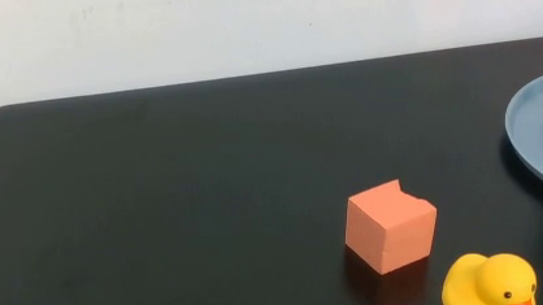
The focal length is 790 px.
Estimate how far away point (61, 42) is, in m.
0.691
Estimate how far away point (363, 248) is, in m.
0.502
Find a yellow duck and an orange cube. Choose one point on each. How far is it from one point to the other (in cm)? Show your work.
Yellow duck: pixel (487, 295), depth ≈ 43.7 cm
Orange cube: pixel (390, 225), depth ≈ 47.4 cm
Gap across the image ≈ 5.9 cm
Depth gap = 47.4 - 43.7 = 3.7 cm
Straight-line distance = √(gap across the image² + depth gap²) = √(5.9² + 3.7²) = 7.0 cm
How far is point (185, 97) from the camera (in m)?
0.690
